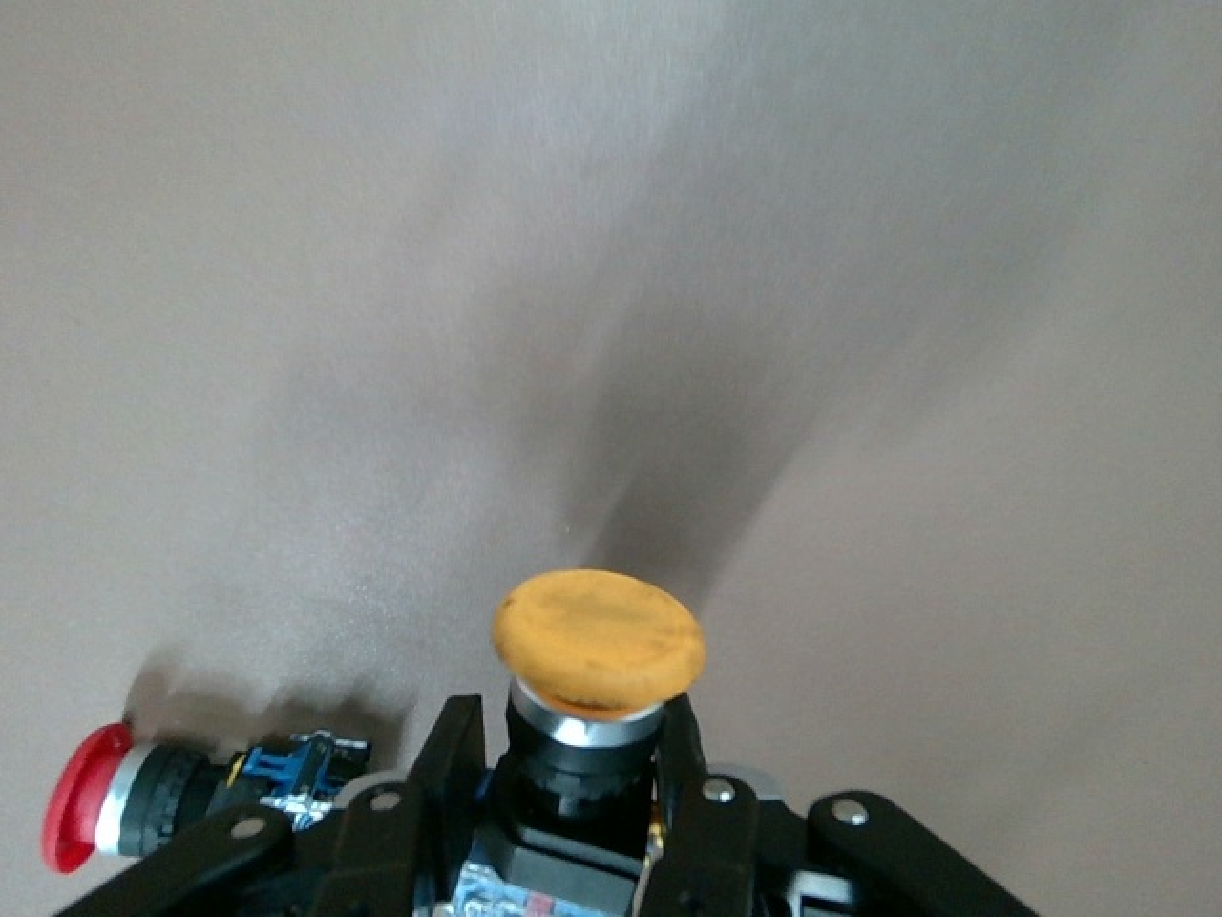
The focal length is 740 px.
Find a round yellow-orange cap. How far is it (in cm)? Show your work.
Pixel: (600, 640)
Endpoints: (499, 608), (698, 674)
Apparent span = √((698 − 499)² + (674 − 608)²) = 210 px
Actual span ≈ 3.7 cm
Depth = focal length × actual span ÷ apparent span = 740 × 3.7 ÷ 210 = 13.0 cm
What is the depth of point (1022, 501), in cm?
21.4
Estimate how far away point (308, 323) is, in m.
0.192
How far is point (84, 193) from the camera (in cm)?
18.1
